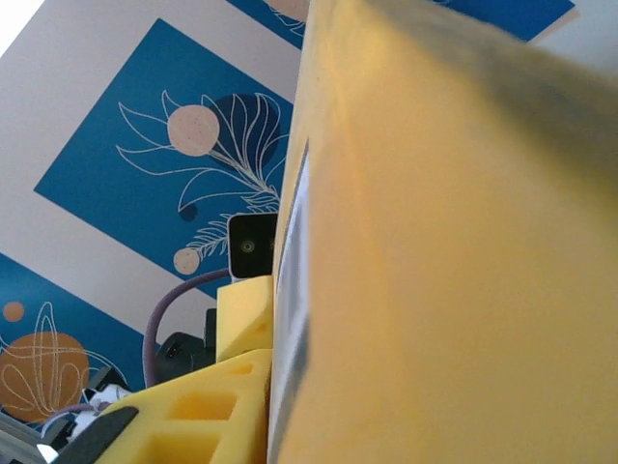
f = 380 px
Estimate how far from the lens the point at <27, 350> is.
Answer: 67.8 cm
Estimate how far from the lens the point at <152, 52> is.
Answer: 74.0 cm
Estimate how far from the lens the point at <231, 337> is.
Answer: 14.6 cm
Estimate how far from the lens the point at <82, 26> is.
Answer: 72.7 cm
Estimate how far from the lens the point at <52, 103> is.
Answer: 71.0 cm
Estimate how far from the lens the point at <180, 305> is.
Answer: 69.5 cm
